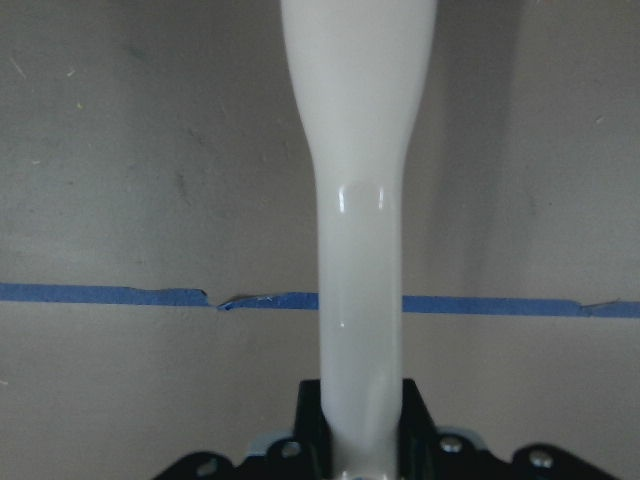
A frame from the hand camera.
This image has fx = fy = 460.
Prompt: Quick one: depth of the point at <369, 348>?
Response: I'd estimate 12.0 cm.

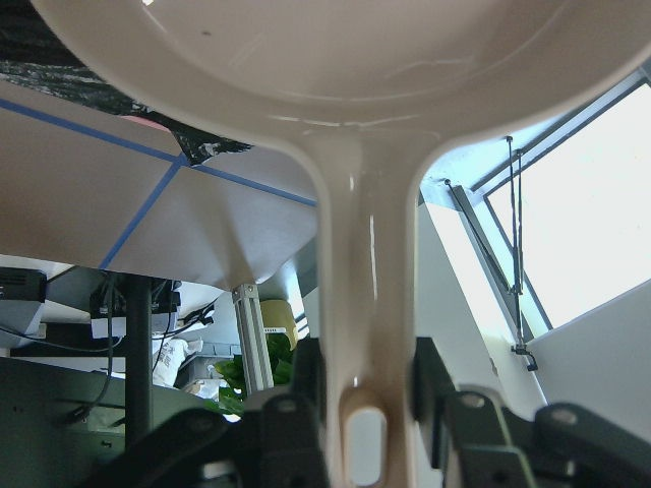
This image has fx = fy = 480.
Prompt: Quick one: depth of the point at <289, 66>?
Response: I'd estimate 18.1 cm.

